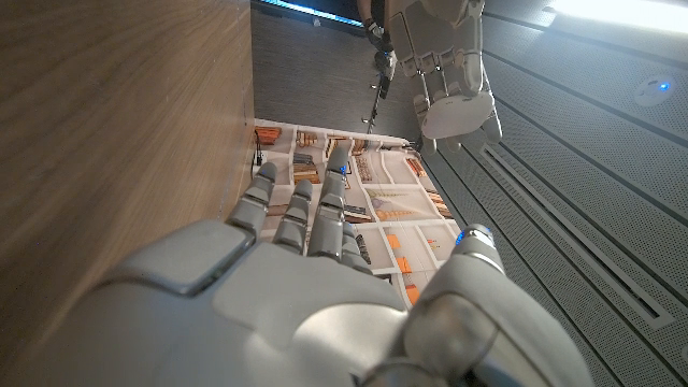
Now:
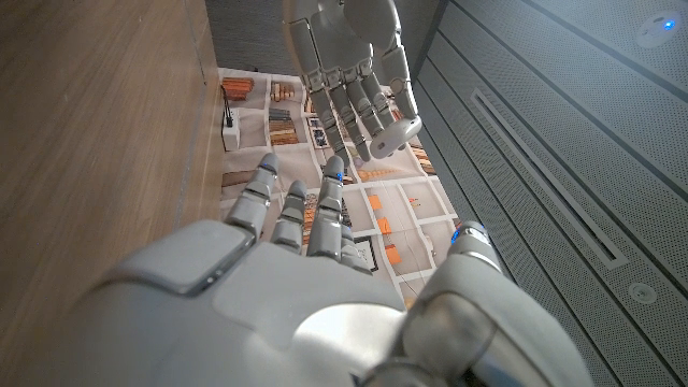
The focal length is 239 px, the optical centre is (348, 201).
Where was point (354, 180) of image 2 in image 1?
[372, 218]
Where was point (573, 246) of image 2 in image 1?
[607, 302]
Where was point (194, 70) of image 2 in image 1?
[239, 111]
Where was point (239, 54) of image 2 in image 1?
[267, 111]
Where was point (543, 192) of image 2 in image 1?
[565, 243]
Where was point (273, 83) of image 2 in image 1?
[299, 132]
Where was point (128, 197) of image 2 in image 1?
[187, 196]
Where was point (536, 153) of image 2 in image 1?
[552, 203]
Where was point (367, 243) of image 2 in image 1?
[386, 281]
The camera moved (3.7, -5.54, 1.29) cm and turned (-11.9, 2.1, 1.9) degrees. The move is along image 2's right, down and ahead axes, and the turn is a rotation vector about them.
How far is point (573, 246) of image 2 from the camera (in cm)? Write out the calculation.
In image 1: (607, 302)
Lens distortion: small, but non-square pixels can throw off triangulation
Depth ~ 112.8 cm
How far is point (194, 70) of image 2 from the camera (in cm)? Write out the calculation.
In image 1: (239, 111)
Lens distortion: small, but non-square pixels can throw off triangulation
Depth ~ 54.9 cm
